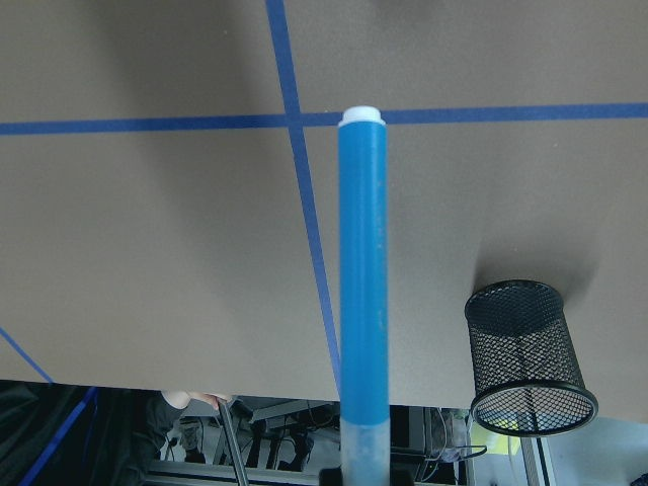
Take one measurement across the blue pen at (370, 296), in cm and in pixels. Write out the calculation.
True span ≈ 1.2 cm
Opposite edges: (342, 296), (386, 296)
Apparent span = 386 - 342 = 44 px
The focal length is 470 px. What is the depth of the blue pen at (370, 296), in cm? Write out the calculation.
Distance = focal length * true span / apparent span = 470 * 1.2 / 44 = 12.8 cm
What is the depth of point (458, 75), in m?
0.274
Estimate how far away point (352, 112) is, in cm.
12.5
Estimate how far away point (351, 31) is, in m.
0.263
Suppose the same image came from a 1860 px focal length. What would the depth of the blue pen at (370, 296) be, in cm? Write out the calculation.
Distance = focal length * true span / apparent span = 1860 * 1.2 / 44 = 50.7 cm
